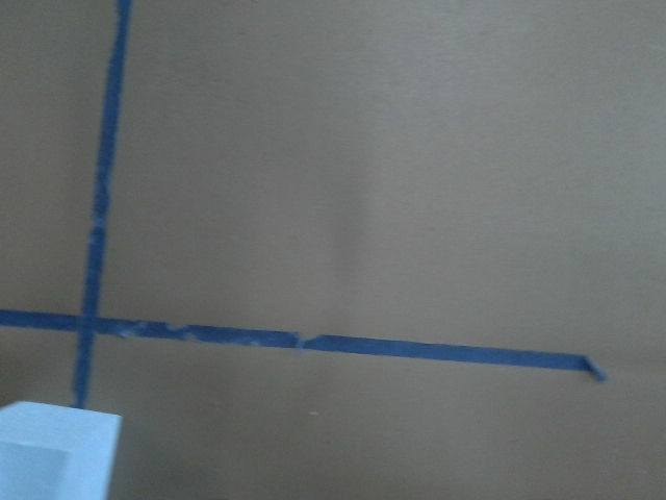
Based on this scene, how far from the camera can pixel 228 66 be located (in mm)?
295

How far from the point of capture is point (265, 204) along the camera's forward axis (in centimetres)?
29.3

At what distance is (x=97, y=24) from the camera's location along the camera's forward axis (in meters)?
0.29

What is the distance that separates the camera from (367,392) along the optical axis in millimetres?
292

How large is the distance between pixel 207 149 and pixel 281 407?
0.16m

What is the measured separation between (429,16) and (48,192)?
257 mm

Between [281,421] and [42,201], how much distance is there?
0.637 feet

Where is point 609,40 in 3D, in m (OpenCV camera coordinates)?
(0.176, -0.133, 0.306)

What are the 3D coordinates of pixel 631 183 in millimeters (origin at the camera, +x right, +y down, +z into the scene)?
(188, -41, 304)

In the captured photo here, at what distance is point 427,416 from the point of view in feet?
0.96

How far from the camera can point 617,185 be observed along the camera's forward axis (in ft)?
1.00

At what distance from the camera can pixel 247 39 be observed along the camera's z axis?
0.30 m

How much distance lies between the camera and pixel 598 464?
296 millimetres

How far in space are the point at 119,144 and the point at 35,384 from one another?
0.495 feet

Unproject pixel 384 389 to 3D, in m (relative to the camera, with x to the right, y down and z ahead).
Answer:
(0.031, 0.085, 0.292)

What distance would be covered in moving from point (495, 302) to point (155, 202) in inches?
8.52

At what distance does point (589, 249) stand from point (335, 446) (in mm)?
199

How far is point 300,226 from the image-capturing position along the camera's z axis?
29.4 centimetres
